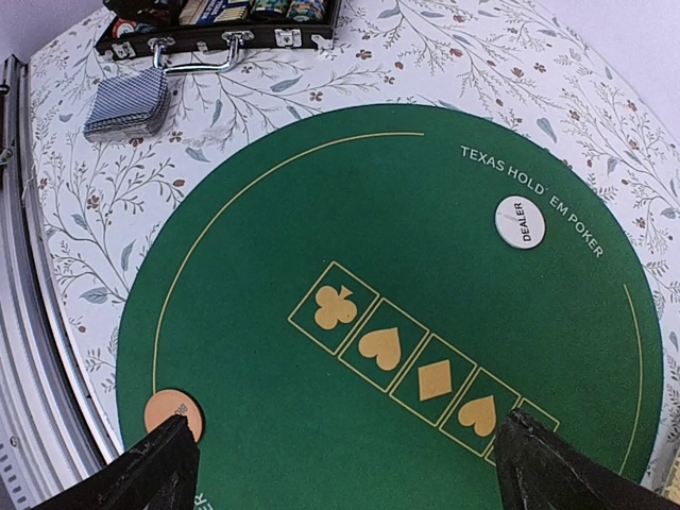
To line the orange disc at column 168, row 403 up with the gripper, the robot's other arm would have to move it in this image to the right.
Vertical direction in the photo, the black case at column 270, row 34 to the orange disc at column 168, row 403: down.
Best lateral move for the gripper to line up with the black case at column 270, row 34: left.
